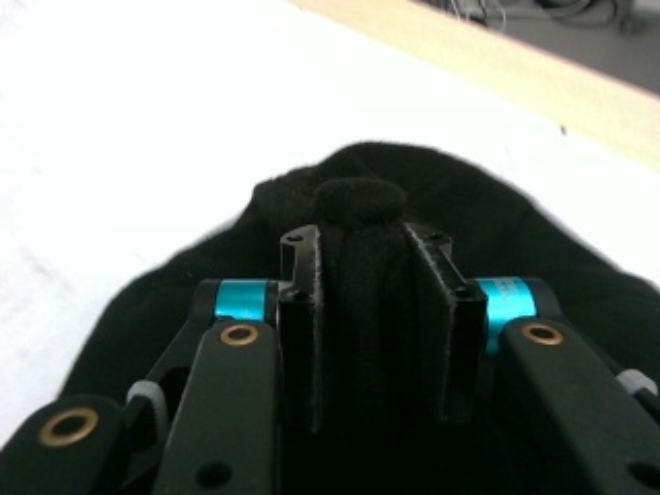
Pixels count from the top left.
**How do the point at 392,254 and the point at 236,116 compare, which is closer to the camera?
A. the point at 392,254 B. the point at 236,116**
A. the point at 392,254

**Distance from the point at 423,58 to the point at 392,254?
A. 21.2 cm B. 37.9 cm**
A. 21.2 cm

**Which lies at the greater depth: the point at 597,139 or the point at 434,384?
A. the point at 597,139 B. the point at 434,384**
A. the point at 597,139

